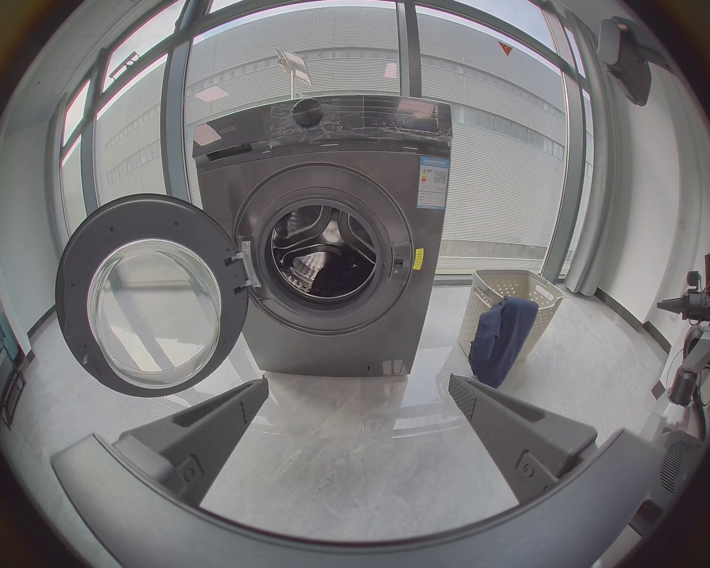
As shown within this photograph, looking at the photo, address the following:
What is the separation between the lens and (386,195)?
384mm

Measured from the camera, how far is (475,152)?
3.124ft

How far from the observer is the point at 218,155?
32.3 cm

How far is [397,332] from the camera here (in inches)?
22.03

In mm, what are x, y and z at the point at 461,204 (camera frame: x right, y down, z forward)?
(713, -528, 1122)

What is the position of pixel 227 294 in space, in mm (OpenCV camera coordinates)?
(-304, 25, 409)

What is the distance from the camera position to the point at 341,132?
310mm

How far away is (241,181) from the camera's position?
1.180ft

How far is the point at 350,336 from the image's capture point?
56.6 cm

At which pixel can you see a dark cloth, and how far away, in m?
[332,270], 0.765 m

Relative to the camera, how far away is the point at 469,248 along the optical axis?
127.4 cm

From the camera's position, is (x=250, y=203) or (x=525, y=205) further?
(x=525, y=205)

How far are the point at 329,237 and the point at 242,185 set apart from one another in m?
0.389

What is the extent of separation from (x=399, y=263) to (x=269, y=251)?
33.9 cm

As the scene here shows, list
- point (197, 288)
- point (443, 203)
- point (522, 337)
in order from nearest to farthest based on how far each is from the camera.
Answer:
point (197, 288) < point (443, 203) < point (522, 337)

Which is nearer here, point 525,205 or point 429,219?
point 429,219

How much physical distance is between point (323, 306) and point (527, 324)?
662 mm

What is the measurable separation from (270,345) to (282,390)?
0.608ft
